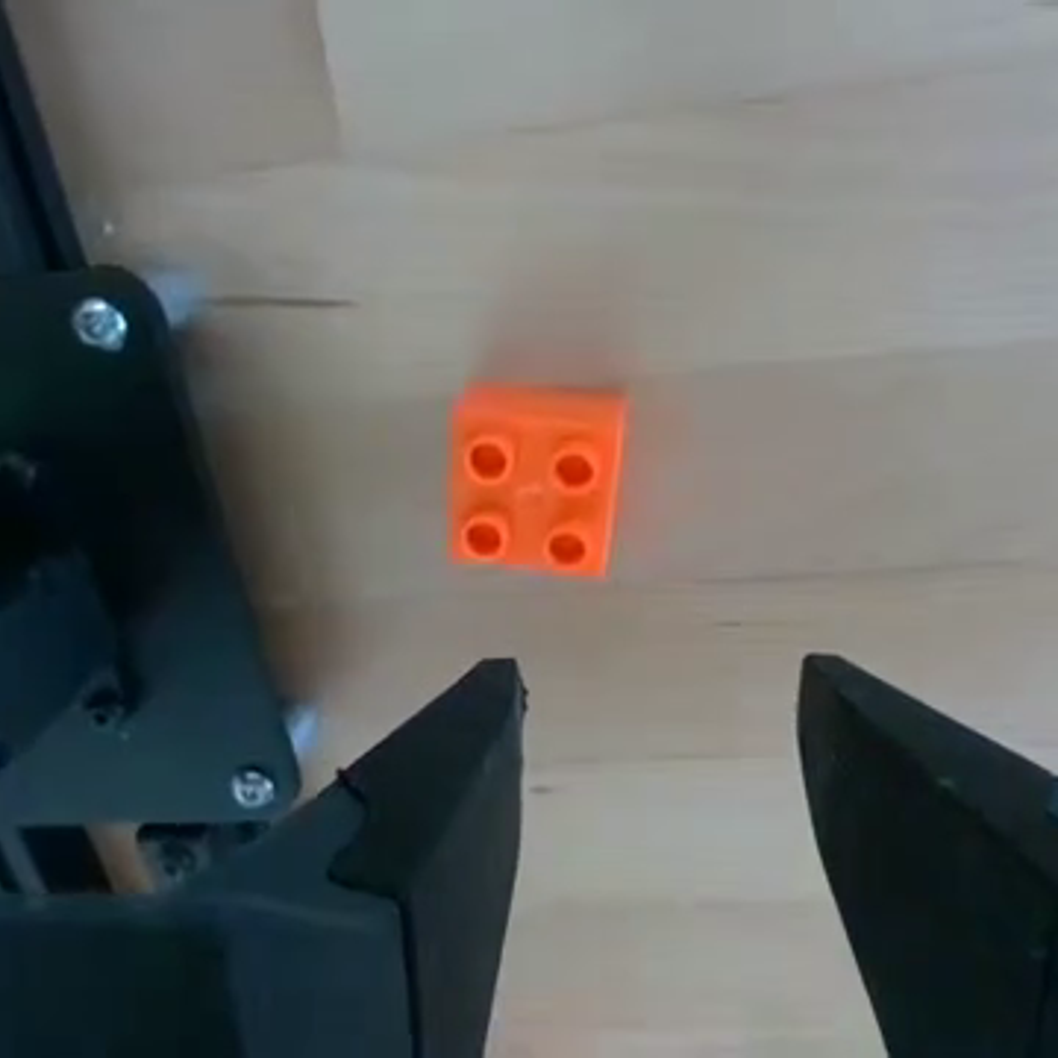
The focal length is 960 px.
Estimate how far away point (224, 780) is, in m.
0.217
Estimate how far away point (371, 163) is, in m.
0.179
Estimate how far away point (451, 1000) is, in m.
0.074
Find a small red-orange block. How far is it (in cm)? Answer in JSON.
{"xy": [545, 477], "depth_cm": 18.5}
